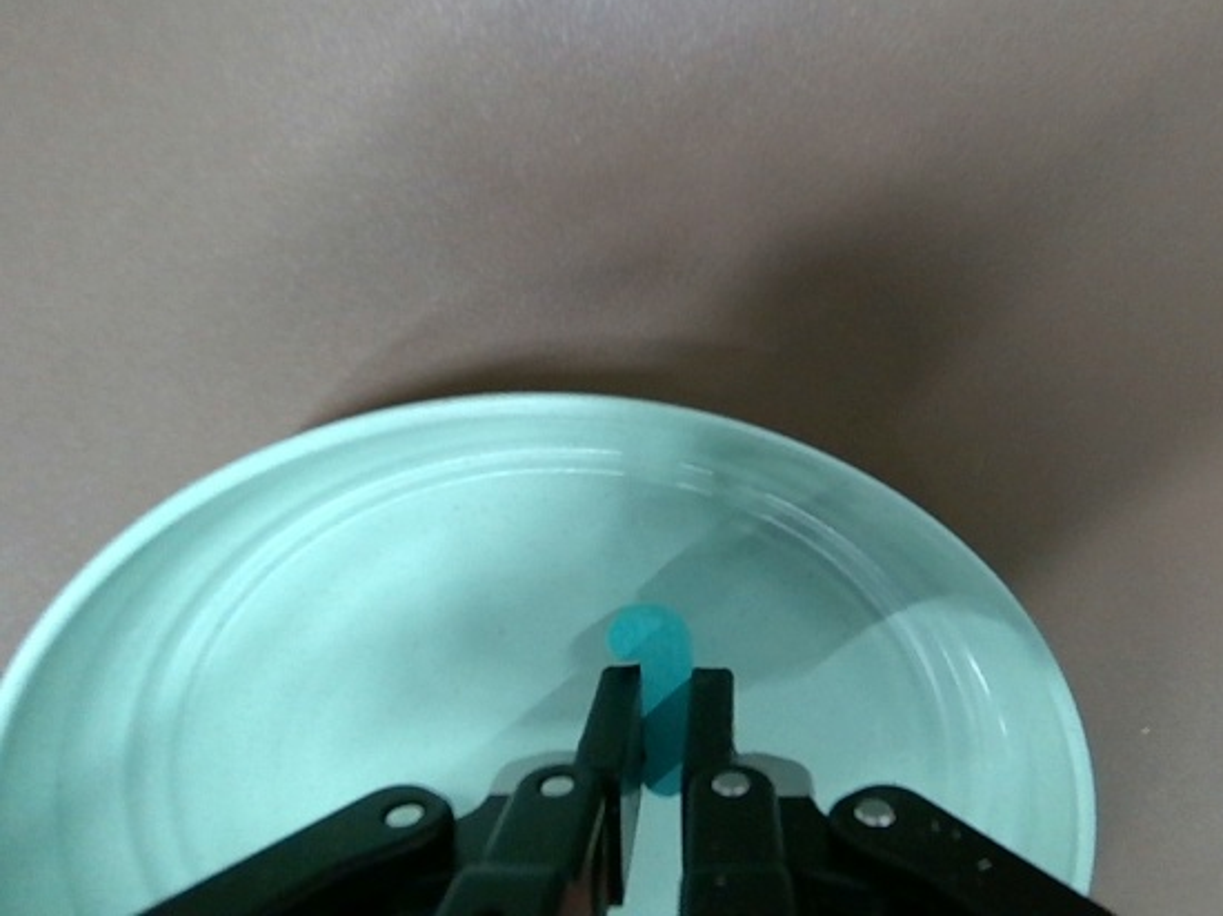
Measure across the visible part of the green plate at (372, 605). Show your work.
Actual size ≈ 16.1 cm
Edge pixels: (14, 663), (1036, 635)
Size in pixels = √((1036 - 14)² + (663 - 635)²) = 1022 px
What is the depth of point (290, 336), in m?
0.147
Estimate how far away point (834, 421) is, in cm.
15.8
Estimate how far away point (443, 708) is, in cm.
16.4
